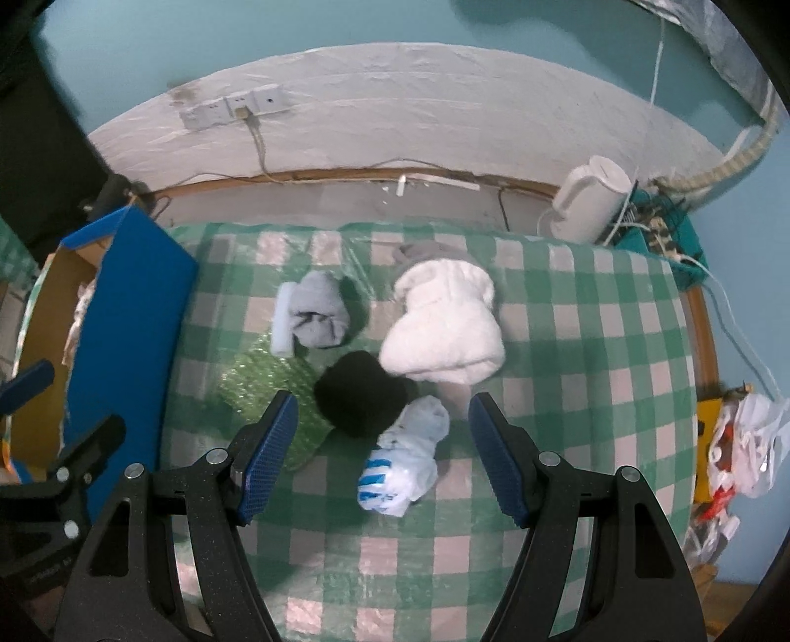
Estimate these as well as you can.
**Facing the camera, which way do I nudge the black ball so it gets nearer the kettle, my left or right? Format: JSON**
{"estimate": "left"}

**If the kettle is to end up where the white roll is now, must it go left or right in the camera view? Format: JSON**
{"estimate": "left"}

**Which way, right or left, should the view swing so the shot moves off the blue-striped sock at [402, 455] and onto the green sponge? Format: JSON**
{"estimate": "left"}

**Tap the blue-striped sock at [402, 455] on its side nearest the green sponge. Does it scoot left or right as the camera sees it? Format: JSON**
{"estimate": "right"}

